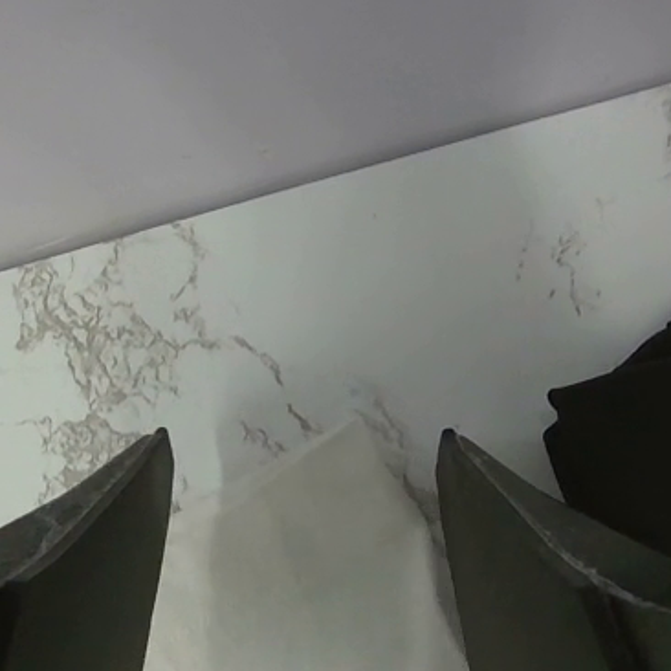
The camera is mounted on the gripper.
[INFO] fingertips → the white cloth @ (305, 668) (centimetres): 4.8
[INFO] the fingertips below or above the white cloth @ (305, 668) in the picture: above
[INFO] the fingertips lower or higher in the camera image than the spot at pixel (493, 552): higher
